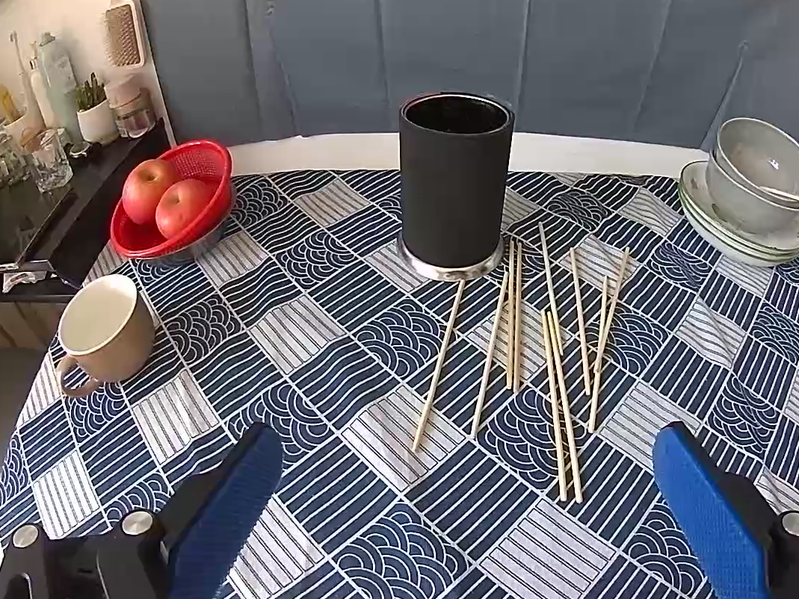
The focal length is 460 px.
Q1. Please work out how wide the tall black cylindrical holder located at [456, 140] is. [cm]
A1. 9.8 cm

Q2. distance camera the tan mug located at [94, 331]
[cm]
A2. 34.8 cm

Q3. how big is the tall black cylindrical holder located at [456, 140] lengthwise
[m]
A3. 0.194 m

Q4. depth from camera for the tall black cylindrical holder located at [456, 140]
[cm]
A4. 37.3 cm

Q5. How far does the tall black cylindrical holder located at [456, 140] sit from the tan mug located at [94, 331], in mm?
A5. 398 mm

